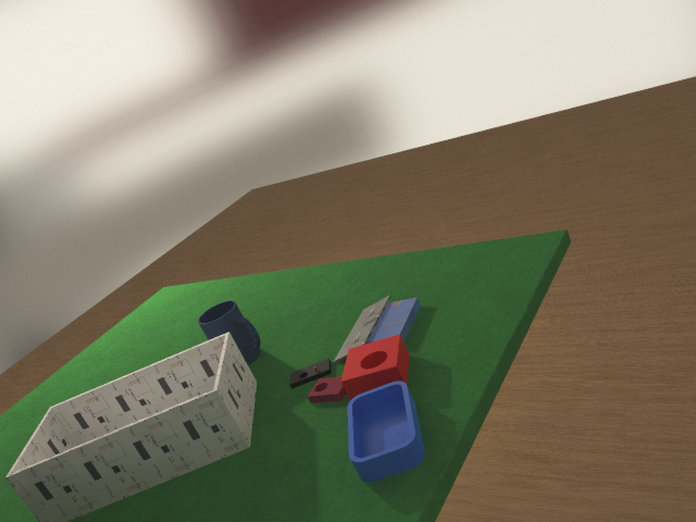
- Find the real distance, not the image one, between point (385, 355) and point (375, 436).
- 0.160 m
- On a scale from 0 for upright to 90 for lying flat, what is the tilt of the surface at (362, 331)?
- 73 degrees
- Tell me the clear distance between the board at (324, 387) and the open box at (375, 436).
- 0.068 m
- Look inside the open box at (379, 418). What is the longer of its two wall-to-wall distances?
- 0.136 m
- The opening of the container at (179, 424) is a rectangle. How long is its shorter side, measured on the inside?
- 0.182 m
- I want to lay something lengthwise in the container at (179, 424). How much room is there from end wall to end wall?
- 0.343 m
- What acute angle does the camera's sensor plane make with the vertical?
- 20 degrees
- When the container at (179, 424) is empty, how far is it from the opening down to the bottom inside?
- 0.106 m
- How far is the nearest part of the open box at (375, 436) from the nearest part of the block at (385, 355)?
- 0.027 m
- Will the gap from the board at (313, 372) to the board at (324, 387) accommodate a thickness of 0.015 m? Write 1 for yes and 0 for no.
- 1
